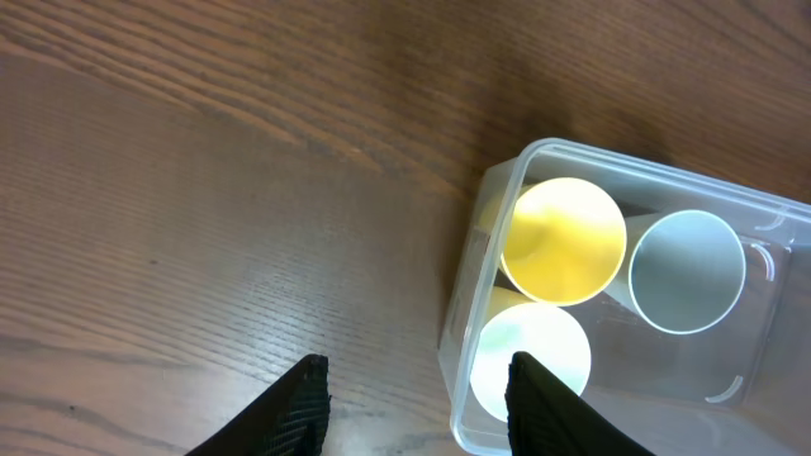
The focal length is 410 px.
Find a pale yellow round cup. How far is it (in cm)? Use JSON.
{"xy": [564, 246], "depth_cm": 29.2}
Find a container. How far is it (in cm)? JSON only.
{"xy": [702, 393], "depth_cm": 36.7}
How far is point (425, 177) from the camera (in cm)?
31.4
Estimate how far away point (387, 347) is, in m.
0.324
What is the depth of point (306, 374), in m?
0.080
